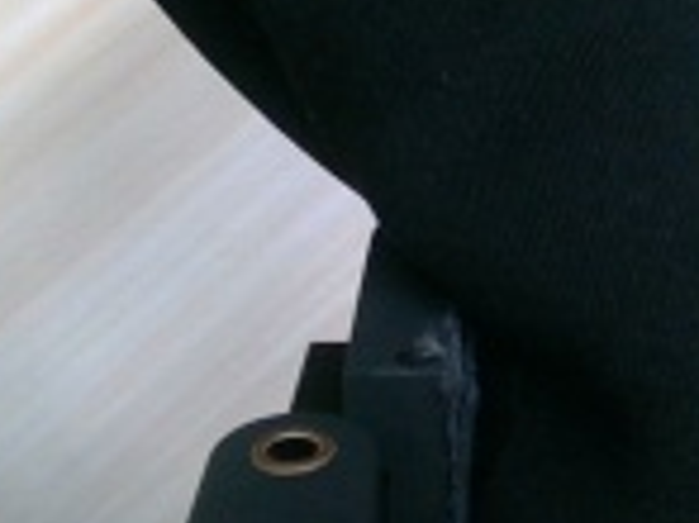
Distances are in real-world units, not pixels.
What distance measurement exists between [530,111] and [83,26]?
0.227m

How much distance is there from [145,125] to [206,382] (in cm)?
7.1

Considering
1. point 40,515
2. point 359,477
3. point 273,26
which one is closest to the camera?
point 359,477

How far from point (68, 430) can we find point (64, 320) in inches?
1.05

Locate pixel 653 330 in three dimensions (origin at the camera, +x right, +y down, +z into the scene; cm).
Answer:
(2.4, 0.5, 7.8)

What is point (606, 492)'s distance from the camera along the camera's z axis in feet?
0.262

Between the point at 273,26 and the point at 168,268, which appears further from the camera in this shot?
the point at 168,268

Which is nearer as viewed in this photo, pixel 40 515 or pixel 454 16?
pixel 454 16

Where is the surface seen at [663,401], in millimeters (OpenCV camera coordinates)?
(24, 11, 77)

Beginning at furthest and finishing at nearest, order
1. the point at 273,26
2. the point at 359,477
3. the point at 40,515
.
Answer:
the point at 40,515, the point at 273,26, the point at 359,477

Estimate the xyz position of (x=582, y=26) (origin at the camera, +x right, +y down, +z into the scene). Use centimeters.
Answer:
(1.9, -1.9, 8.3)

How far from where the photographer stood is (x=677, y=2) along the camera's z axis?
0.270 feet

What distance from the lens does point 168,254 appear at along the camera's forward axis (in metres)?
0.265

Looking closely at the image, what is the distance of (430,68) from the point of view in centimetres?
8.8

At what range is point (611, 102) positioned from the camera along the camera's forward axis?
0.268 feet

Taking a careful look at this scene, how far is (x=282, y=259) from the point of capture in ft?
0.869

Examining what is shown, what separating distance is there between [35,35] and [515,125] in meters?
0.230

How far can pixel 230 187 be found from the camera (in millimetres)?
272

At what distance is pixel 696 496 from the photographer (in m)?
0.075

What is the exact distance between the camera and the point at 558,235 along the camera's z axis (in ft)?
0.269

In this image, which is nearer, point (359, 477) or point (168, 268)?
point (359, 477)

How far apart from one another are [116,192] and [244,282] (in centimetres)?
4.1

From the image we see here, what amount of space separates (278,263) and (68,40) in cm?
8.6
